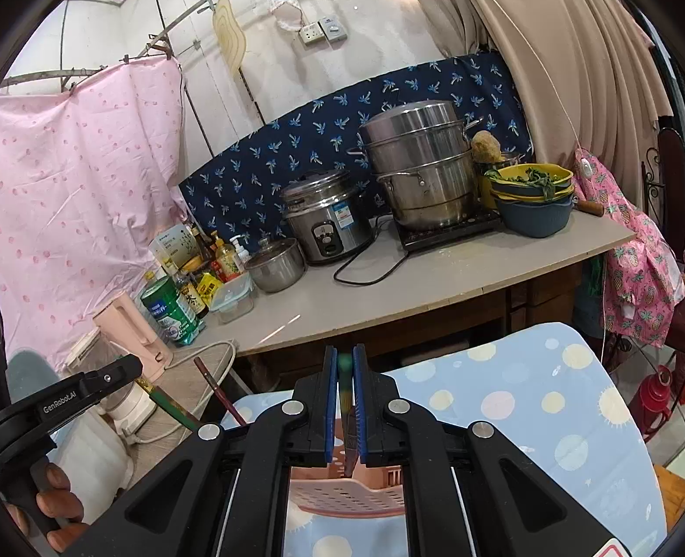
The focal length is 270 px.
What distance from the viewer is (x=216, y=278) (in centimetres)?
92.6

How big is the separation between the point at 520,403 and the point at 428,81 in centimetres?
100.8

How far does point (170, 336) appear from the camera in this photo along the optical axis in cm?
71.4

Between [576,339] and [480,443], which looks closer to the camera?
[480,443]

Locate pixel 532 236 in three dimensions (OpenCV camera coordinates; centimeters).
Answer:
(46.9, -10.8, 54.3)

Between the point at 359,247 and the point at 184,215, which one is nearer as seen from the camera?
the point at 359,247

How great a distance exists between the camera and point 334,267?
81.7 cm

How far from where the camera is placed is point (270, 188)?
1.02 meters

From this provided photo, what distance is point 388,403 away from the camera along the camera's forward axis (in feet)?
0.25

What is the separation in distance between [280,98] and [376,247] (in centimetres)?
75.3

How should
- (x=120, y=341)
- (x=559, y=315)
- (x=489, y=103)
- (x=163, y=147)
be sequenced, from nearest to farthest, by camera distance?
(x=120, y=341), (x=559, y=315), (x=489, y=103), (x=163, y=147)

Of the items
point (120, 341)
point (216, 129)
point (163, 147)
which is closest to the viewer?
point (120, 341)

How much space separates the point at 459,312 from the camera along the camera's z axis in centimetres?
63.1

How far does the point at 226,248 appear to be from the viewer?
38.19 inches

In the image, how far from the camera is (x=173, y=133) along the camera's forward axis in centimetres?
91.0

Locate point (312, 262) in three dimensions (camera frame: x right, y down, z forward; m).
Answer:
(-0.097, -0.051, 0.866)

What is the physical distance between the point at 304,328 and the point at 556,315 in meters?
0.74

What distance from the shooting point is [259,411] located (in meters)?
0.46

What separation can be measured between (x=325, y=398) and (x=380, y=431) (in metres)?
0.02

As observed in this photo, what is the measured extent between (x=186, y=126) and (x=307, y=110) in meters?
0.63

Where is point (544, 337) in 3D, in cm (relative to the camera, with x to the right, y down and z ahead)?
(32.5, 9.3, 34.0)

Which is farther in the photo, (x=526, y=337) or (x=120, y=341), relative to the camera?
(x=120, y=341)

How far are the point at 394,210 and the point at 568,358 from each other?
570mm
